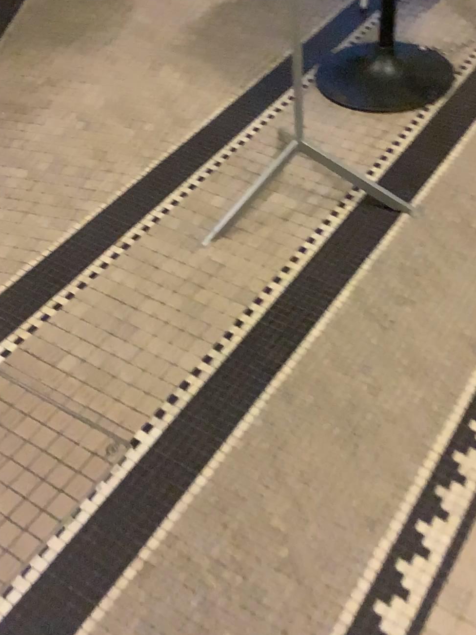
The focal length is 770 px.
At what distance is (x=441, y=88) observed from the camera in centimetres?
232

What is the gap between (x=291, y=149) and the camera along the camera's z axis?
6.97 feet

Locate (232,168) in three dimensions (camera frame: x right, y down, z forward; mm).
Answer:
(-14, -414, 2128)

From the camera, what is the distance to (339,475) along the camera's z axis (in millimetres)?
1427

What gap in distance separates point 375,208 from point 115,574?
1.08 metres

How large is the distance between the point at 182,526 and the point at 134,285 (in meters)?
0.65

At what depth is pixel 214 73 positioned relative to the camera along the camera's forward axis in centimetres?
252

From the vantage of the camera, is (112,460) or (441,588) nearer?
(441,588)

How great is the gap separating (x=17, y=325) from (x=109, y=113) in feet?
2.93

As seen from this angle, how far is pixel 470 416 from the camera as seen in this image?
1.49 meters

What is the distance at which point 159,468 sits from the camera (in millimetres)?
1472

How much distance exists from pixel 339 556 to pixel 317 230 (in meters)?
0.85

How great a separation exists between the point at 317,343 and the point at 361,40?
1396mm

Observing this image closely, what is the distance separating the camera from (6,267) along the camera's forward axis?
192 cm

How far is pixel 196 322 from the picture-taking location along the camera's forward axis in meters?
1.73

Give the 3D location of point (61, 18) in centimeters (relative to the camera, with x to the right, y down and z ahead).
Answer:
(-68, -115, 293)

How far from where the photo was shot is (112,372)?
1647mm

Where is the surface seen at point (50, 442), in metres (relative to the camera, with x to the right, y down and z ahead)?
(-0.36, 0.24, 1.53)

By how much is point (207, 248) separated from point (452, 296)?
1.96ft
